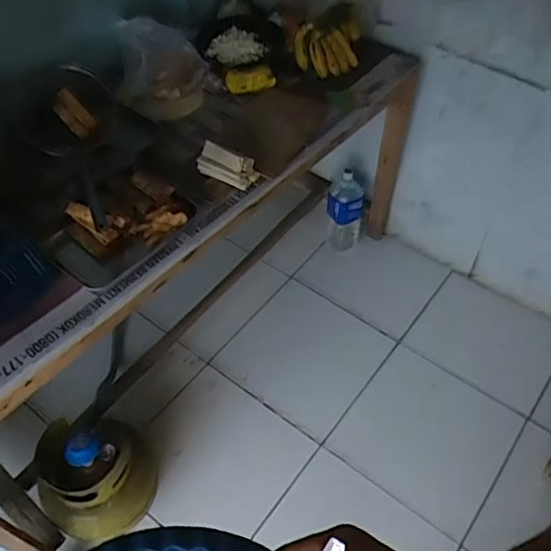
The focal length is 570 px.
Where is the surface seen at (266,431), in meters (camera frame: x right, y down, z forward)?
(-0.024, 0.408, 1.493)

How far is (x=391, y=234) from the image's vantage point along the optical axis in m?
1.865

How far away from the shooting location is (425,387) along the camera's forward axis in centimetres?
153.3

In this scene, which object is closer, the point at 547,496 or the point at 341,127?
the point at 341,127

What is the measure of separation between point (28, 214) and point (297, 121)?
609 mm

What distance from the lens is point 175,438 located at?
4.708ft

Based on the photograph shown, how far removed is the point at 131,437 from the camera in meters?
1.337

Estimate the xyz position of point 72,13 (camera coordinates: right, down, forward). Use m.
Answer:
(-0.422, -0.544, 1.186)

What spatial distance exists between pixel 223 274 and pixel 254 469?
2.049 feet

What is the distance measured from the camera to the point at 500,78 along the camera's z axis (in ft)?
4.159

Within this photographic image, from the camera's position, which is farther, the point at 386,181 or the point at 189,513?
the point at 386,181

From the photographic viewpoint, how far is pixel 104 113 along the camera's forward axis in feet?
4.066

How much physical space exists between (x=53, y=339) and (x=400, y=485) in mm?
998

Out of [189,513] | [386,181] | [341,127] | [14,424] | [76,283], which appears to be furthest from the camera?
[386,181]

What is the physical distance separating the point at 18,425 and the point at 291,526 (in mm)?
755

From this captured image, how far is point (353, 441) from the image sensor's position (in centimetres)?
148.8

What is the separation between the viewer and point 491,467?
1514 mm

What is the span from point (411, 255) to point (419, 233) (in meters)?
0.080

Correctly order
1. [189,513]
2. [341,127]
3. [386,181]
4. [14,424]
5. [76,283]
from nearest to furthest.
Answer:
[76,283]
[341,127]
[189,513]
[14,424]
[386,181]

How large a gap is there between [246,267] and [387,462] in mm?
710

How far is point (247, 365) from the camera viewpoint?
1694 millimetres

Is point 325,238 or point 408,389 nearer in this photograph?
point 408,389

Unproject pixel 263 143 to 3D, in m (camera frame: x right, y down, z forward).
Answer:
(-0.028, -0.299, 1.294)
